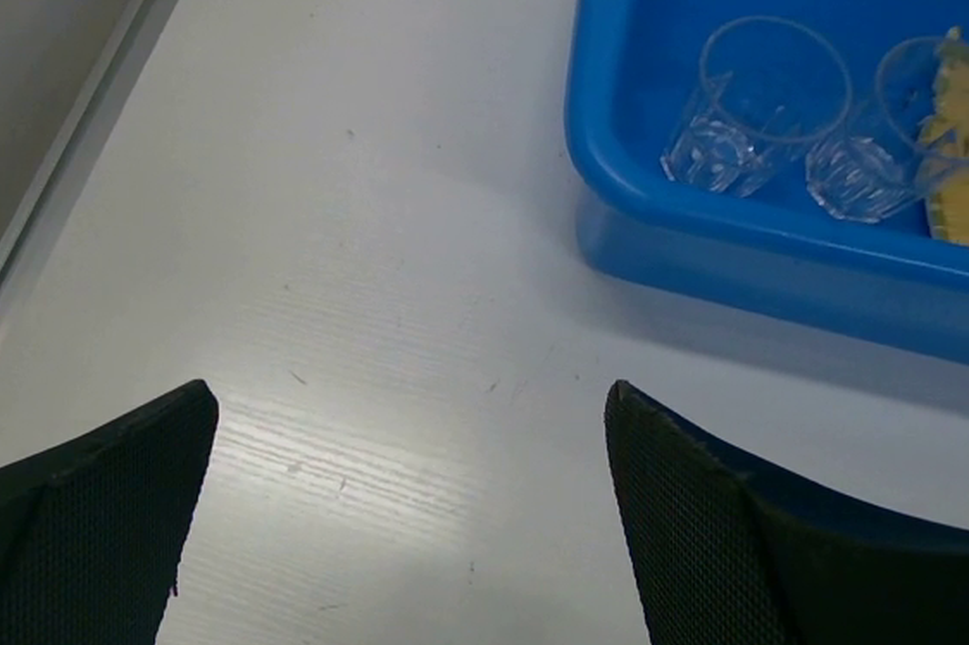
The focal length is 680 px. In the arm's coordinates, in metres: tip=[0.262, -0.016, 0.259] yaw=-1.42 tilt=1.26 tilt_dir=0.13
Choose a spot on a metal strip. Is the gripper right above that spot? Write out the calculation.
Metal strip: at (54, 171)
Spot straight below the gripper: (390, 506)
Gap right in the picture ≈ -0.230 m
Gap up in the picture ≈ 0.209 m
Picture right, in the arm's axes = (cos(yaw), sin(yaw)) = (cos(-1.42), sin(-1.42)) = (0.150, -0.989)
Picture up, in the arm's axes = (-sin(yaw), cos(yaw)) = (0.989, 0.150)
Move = gap right × picture right + gap up × picture up = -0.230 × (0.150, -0.989) + 0.209 × (0.989, 0.150) = (0.172, 0.259) m
Target = tip + move = (0.262, -0.016) + (0.172, 0.259) = (0.434, 0.243) m
Length of the move = √(0.172² + 0.259²) = 0.311 m
Lined up (within 0.02 m)? 0.311 ≥ 0.02, so no
